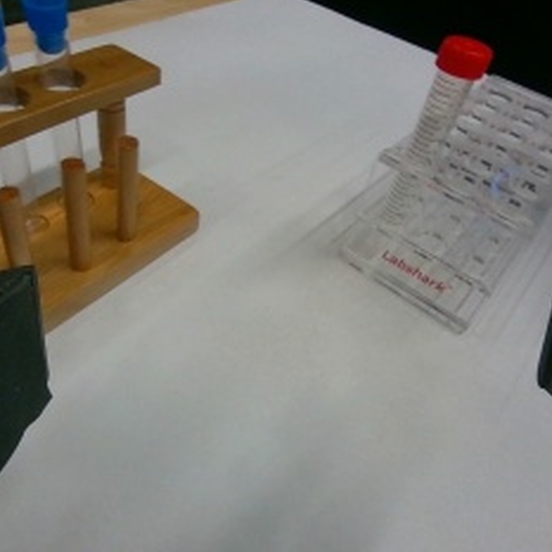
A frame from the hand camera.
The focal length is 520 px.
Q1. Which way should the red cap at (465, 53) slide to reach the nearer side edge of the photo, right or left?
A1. right

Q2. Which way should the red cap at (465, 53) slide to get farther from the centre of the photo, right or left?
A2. right

